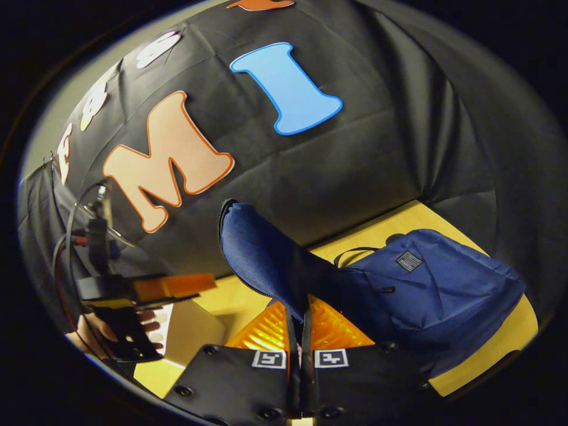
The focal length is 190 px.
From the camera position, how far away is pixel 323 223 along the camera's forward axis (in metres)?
0.536

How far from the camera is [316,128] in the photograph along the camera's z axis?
1.318 ft

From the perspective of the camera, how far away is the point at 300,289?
133 mm

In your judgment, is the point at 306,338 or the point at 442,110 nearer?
the point at 306,338

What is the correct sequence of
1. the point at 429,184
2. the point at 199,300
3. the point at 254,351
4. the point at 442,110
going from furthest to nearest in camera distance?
the point at 199,300
the point at 429,184
the point at 442,110
the point at 254,351

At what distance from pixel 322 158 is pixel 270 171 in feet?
0.433

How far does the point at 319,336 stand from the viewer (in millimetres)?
82

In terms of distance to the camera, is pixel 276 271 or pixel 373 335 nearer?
pixel 276 271

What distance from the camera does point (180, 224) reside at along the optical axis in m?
0.549

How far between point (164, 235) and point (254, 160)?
43.7 cm

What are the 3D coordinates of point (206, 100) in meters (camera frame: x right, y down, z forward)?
(-0.210, -0.329, 0.381)

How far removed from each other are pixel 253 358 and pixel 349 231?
1.787ft

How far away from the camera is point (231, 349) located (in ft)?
0.210

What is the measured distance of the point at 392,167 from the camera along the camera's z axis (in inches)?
17.36

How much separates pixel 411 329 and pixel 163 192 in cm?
67.8

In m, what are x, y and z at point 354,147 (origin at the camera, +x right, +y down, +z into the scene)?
(0.168, -0.184, 0.418)

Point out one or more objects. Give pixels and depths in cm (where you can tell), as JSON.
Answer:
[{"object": "bookshelf", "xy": [189, 331], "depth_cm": 32.1}, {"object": "navy schoolbag", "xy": [431, 290]}, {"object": "yellow table", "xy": [484, 355]}]

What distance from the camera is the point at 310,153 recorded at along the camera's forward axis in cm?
43.3
